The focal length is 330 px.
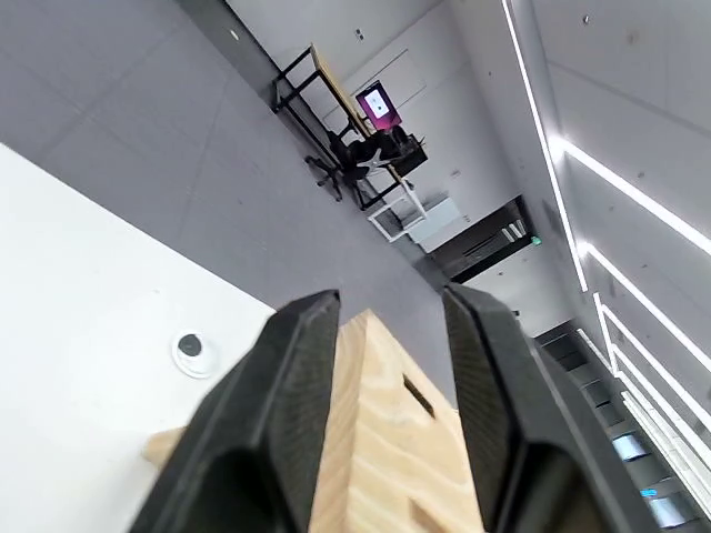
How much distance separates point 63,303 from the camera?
0.305 meters

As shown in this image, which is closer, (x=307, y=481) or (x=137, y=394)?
(x=307, y=481)

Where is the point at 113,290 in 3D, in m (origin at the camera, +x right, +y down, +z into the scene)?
(-0.275, 0.008, 0.352)

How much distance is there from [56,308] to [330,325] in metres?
0.342

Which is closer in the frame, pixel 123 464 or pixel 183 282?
pixel 123 464

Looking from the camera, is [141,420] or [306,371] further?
[141,420]

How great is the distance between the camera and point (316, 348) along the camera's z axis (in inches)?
3.00

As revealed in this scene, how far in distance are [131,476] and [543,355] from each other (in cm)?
35.0

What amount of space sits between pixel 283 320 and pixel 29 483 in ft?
0.960

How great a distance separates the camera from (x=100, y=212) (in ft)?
1.262

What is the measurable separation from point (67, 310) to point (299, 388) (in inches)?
14.02

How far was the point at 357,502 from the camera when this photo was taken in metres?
0.153

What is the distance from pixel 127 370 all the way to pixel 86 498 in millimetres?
110

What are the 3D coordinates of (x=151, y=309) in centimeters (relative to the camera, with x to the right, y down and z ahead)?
(-25.2, 2.9, 37.7)

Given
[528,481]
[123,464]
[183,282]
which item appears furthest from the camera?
[183,282]

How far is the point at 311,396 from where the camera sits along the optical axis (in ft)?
0.240

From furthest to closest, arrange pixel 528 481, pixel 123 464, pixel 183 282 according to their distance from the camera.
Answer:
pixel 183 282
pixel 123 464
pixel 528 481

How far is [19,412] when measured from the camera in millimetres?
239

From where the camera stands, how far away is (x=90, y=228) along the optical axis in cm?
36.5

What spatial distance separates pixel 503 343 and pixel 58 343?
0.369 meters

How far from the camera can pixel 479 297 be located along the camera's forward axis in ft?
0.267

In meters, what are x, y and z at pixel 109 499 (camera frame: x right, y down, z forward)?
(-0.206, 0.167, 0.257)

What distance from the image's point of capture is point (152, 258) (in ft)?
1.363
